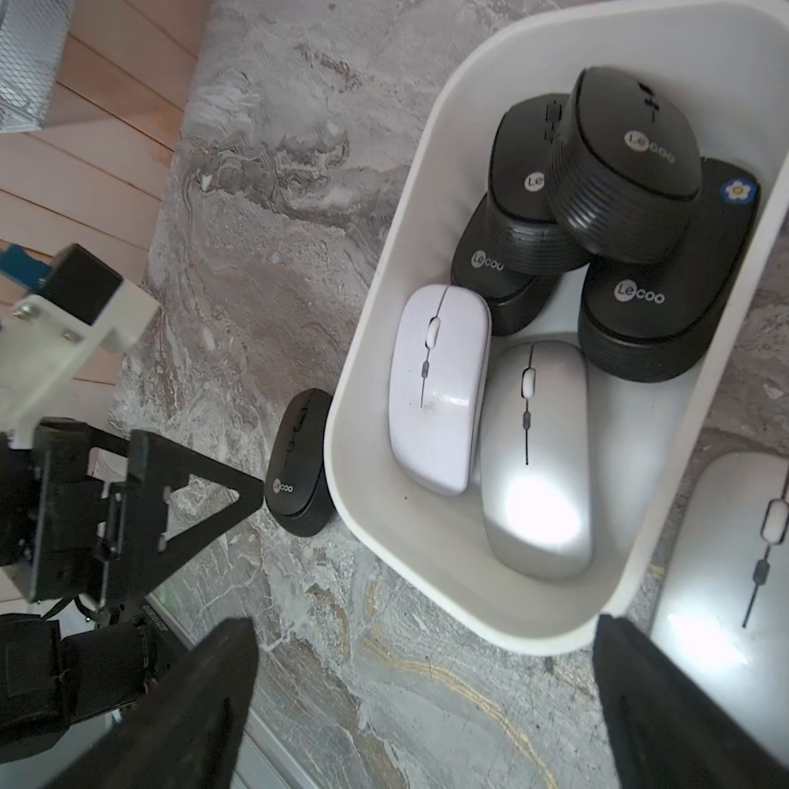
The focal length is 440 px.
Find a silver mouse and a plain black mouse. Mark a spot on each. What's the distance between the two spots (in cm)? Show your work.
Silver mouse: at (534, 423), depth ≈ 22.0 cm
Plain black mouse: at (297, 494), depth ≈ 29.9 cm
Offset across the image ≈ 15.0 cm
Depth offset = 29.9 − 22.0 = 7.9 cm
Total distance = √(offset across the image² + depth offset²) = √(15.0² + 7.9²) = 17.0 cm
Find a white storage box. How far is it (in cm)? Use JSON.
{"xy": [736, 61], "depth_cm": 17.0}
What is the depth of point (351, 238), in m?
0.35
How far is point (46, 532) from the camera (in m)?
0.18
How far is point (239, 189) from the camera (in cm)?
45.9
